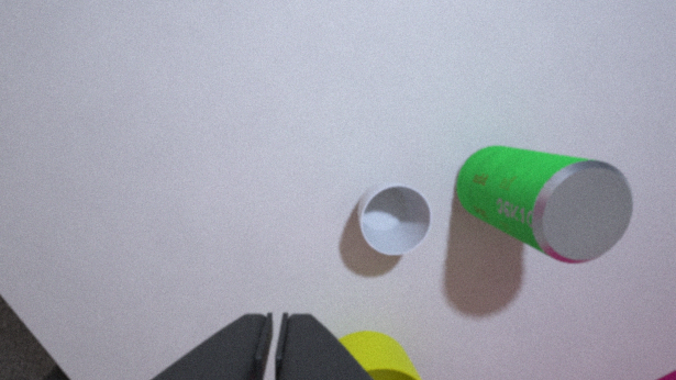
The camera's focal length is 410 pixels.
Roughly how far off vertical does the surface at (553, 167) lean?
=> 1 degree.
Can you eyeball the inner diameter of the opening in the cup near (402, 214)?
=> 2 inches.
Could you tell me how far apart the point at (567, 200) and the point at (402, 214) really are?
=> 5 inches.
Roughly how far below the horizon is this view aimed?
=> 77 degrees.
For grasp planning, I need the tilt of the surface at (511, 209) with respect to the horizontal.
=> 90 degrees.
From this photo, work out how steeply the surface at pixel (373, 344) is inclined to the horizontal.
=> 88 degrees.
